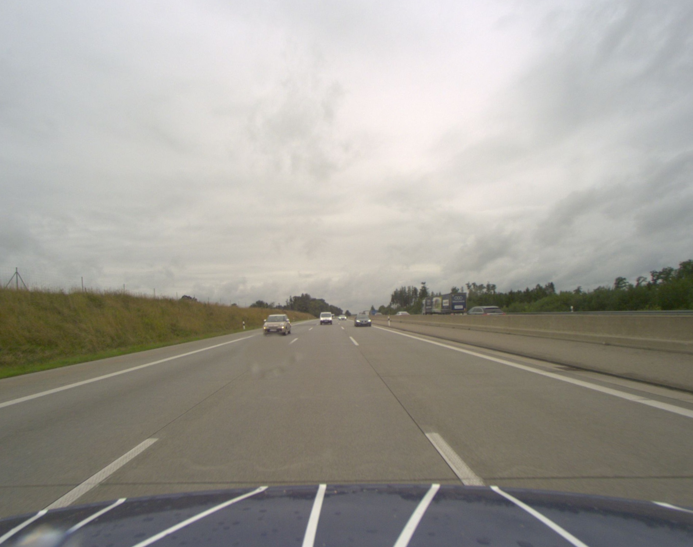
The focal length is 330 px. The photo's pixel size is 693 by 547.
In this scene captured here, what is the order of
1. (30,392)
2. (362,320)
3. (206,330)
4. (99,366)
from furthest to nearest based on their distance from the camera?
(362,320) > (206,330) > (99,366) > (30,392)

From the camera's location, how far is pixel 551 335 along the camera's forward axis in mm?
13075

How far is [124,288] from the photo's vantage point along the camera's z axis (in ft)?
88.9

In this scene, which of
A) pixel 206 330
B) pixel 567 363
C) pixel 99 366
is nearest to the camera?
pixel 567 363

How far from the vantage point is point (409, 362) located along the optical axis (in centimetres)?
1063

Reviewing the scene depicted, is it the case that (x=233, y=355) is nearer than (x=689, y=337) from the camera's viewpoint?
No

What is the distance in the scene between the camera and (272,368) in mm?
9969

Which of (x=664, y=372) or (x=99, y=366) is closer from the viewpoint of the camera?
(x=664, y=372)

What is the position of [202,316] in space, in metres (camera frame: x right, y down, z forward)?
(-16.69, 4.94, 36.85)

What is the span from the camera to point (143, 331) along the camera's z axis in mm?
22409

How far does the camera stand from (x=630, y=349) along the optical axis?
31.7 feet

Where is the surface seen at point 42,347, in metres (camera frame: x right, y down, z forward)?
(-14.16, 3.40, 14.21)

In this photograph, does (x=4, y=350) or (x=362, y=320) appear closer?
(x=4, y=350)

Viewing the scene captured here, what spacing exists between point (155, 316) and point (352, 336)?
17077mm

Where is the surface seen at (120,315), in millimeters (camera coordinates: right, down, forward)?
(-16047, 2944, 22302)

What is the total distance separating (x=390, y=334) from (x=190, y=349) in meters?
13.3

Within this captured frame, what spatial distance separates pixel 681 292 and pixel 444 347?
57220mm

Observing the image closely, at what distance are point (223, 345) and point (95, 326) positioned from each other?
320 inches

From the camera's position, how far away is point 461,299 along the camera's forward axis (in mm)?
50926

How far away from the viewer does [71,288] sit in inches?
853

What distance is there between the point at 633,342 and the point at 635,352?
0.30 m

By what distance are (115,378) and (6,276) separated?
46.7 ft

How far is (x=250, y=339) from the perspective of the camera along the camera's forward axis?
22214 mm
